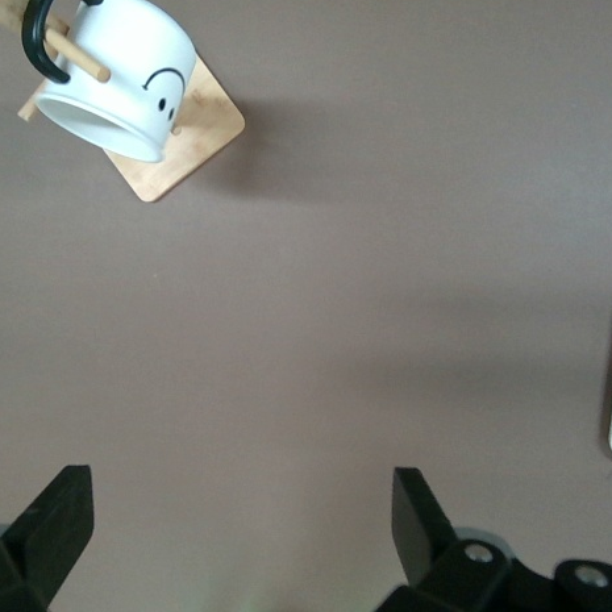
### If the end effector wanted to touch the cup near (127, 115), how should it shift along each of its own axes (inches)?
It's 3.6 in to the left, 6.8 in up and 7.7 in forward.

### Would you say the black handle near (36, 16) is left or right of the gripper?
Left, no doubt.

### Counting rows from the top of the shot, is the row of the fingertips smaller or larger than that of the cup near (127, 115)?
The row number is larger for the fingertips.

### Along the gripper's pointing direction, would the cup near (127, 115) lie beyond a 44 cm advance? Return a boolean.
False

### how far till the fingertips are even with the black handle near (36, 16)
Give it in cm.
About 16.0 cm.

